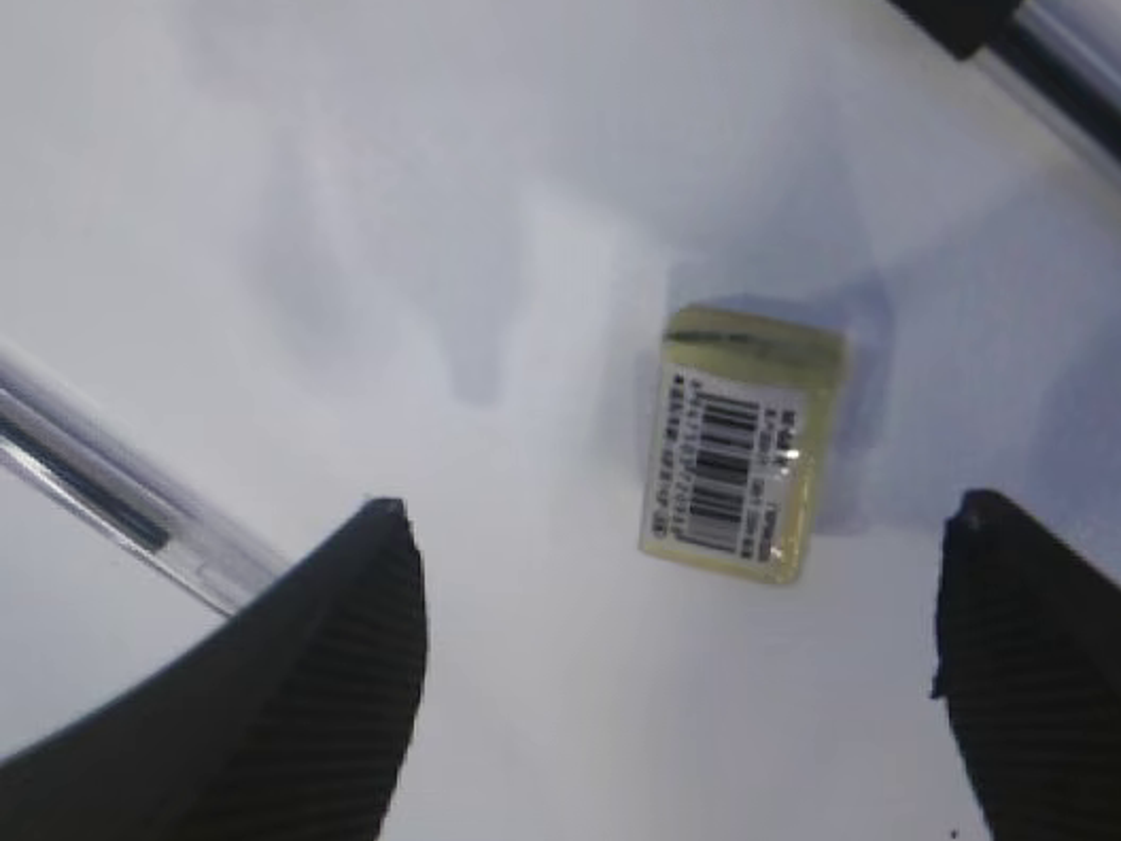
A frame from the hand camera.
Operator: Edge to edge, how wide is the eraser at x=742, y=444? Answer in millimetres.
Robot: around 21 millimetres
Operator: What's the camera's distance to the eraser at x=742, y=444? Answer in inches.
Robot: around 5.1 inches
